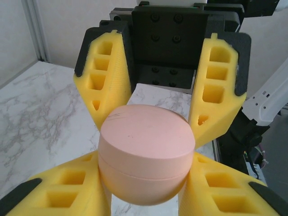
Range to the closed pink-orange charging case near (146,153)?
6.0 centimetres
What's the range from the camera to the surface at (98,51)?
11.2 centimetres
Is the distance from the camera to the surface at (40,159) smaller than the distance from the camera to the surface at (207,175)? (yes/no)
no
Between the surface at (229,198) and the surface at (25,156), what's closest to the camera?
the surface at (229,198)
